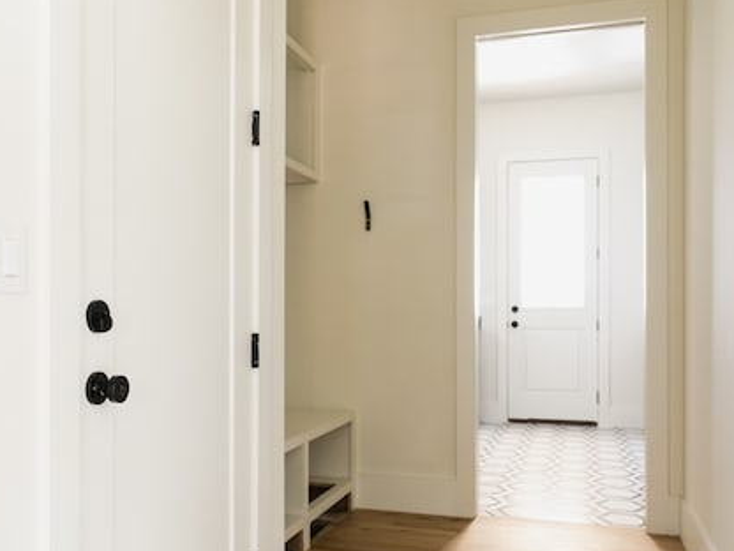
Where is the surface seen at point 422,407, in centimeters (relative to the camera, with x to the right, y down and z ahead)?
(28, 66, 360)

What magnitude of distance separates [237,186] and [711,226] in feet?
5.77

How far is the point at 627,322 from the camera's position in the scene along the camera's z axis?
6372 millimetres

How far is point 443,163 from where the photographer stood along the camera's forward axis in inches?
142

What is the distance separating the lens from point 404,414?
11.9 ft

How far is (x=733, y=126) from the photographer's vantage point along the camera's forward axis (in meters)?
2.37

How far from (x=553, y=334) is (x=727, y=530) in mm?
4286

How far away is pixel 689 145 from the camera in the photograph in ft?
10.5

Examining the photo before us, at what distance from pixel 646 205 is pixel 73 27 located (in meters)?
2.69

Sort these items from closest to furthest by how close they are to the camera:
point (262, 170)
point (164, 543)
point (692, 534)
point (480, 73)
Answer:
1. point (164, 543)
2. point (262, 170)
3. point (692, 534)
4. point (480, 73)

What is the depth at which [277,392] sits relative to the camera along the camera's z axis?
2.29 metres

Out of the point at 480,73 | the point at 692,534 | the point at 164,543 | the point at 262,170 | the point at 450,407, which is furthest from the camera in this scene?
the point at 480,73

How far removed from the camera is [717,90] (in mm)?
2646

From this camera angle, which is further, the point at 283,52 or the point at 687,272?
the point at 687,272

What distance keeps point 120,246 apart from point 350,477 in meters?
2.40

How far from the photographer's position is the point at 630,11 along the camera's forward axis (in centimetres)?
339

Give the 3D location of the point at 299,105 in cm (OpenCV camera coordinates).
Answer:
(-35, -88, 379)

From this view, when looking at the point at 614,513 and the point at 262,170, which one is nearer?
the point at 262,170

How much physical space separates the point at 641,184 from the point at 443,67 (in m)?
3.31

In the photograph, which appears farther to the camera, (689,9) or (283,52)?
(689,9)

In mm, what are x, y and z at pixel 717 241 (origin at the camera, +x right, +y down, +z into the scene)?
(1231, -118, 2599)

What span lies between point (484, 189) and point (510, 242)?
544 millimetres

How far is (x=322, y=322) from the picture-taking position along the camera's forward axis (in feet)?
12.3
